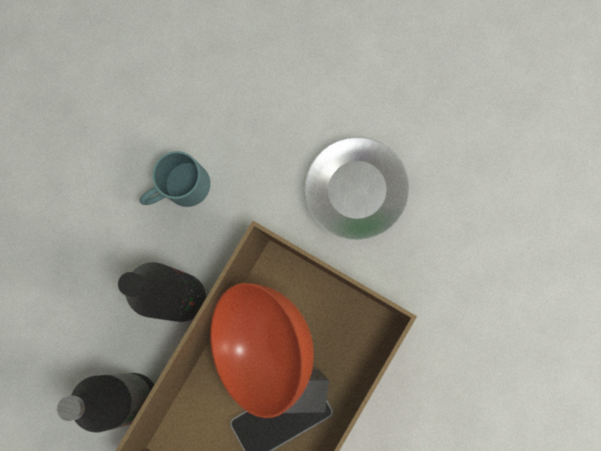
Prompt: Can you measure the bowl at column 261, row 349 to the plate at column 357, row 188?
A: 3.2 feet B: 0.5 feet C: 1.0 feet D: 1.8 feet
Response: C

Prompt: For this image, determine the depth of point column 427, row 128.
A: 7.1 feet B: 4.9 feet
Response: B

Prompt: Between point column 407, row 144 and the bottle at column 162, row 292, which is at greater depth?
A: point column 407, row 144 B: the bottle at column 162, row 292
Response: A

Prompt: Estimate how far from the lens point column 346, row 195 is.
A: 4.9 feet B: 2.3 feet
Response: A

Prompt: how far between the bottle at column 162, row 292 and the mug at column 178, row 180
A: 0.9 feet B: 0.5 feet C: 0.2 feet D: 1.9 feet
Response: A

Prompt: what is distance between point column 407, row 144 and point column 328, row 346
A: 9.5 feet B: 2.3 feet C: 4.6 feet D: 1.1 feet
Response: D

Prompt: What's the camera's distance to the mug at column 178, row 180?
A: 5.0 feet B: 3.5 feet
Response: A

Prompt: From the camera, how far is the bowl at column 261, row 349?
A: 4.6 feet B: 6.4 feet
Response: A

